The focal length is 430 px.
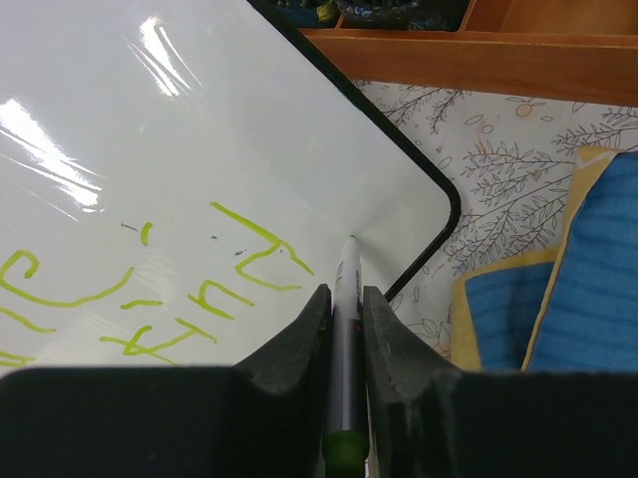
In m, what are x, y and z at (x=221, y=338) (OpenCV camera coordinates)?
(-0.048, 0.050, 0.220)

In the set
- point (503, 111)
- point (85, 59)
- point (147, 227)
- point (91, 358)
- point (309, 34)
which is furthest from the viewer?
point (309, 34)

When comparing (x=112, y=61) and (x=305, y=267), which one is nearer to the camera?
(x=112, y=61)

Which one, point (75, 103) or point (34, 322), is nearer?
point (75, 103)

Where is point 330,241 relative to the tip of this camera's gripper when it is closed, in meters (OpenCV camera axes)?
(-0.005, -0.019, 0.060)

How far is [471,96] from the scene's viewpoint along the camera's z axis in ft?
0.862

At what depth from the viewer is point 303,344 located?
92 millimetres

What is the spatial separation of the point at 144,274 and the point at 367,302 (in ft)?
0.395

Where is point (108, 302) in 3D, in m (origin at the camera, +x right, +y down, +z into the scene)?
(-0.096, 0.029, 0.205)

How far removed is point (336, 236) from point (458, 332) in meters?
0.080

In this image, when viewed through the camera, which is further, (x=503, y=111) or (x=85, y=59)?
(x=503, y=111)

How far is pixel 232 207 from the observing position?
0.196 metres

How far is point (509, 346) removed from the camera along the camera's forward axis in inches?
7.75

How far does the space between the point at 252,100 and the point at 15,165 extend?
96mm

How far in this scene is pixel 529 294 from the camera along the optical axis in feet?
0.676

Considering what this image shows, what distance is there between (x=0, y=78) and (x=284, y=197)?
0.112 metres

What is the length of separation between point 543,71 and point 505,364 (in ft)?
0.494

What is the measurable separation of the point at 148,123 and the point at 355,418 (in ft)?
0.476

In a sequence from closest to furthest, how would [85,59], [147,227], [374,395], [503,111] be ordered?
[374,395] → [85,59] → [147,227] → [503,111]

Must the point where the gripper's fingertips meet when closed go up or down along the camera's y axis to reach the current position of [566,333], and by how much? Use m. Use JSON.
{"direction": "down", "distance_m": 0.021}

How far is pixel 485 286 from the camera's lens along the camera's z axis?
211 millimetres

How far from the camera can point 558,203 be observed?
0.219 meters

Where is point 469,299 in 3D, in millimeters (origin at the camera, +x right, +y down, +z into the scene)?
(77, 31, 214)

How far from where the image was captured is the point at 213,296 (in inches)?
8.30

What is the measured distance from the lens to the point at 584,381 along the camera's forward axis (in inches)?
1.26

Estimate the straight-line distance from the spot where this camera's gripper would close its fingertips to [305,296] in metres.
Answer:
0.072

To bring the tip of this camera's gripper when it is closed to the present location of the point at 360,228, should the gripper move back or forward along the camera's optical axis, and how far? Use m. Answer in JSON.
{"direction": "forward", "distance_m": 0.059}
